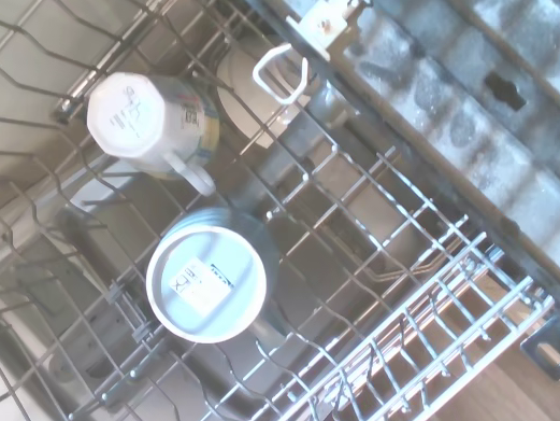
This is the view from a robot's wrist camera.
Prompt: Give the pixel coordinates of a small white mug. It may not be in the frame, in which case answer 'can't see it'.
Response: (146, 123)

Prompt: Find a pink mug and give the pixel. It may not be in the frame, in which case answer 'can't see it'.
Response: can't see it

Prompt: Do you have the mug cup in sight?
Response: yes

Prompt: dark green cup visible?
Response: no

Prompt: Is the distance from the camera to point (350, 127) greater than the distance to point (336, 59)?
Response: yes

